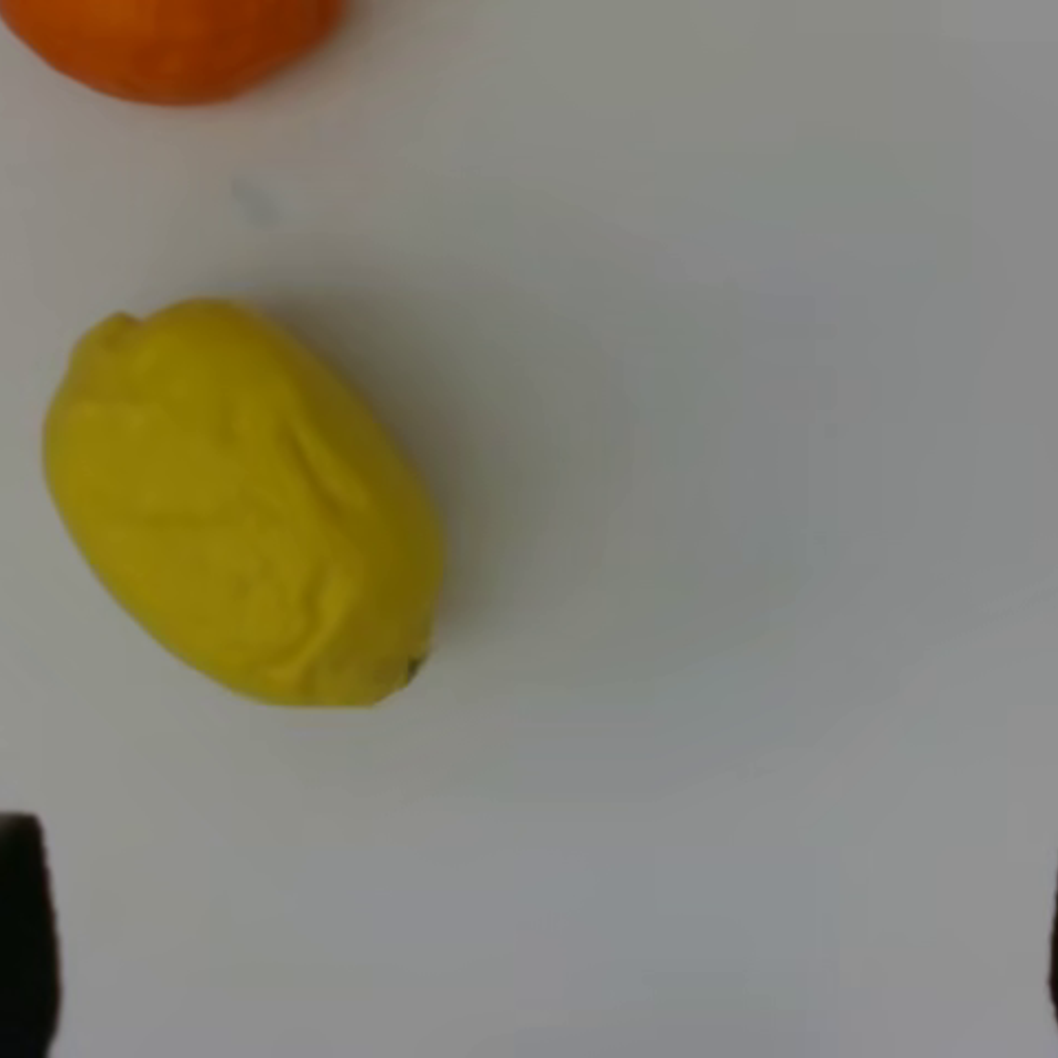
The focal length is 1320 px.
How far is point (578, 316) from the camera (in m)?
0.277
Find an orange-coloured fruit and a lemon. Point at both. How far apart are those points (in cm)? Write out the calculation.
Orange-coloured fruit: at (173, 54), depth ≈ 23.5 cm
Lemon: at (228, 483), depth ≈ 22.6 cm
Difference in the image plane ≈ 7.7 cm
Depth difference = 23.5 - 22.6 = 0.9 cm
Distance = √(difference in the image plane² + depth difference²) = √(7.7² + 0.9²) = 7.8 cm
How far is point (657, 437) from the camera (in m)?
0.277
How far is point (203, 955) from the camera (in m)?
0.287
